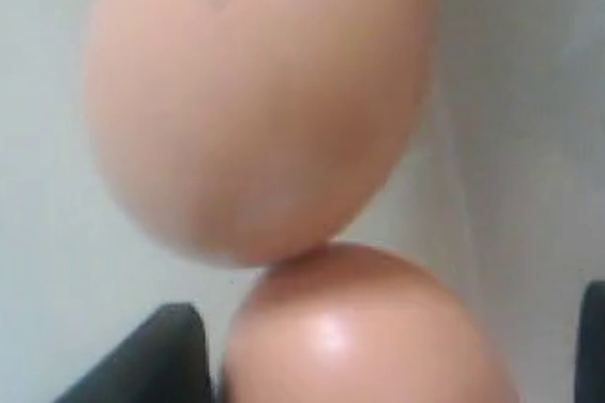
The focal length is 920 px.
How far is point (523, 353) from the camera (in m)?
0.160
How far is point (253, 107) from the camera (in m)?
0.098
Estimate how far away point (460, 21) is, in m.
0.141
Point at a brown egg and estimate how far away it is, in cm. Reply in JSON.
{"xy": [260, 47], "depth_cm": 9.7}
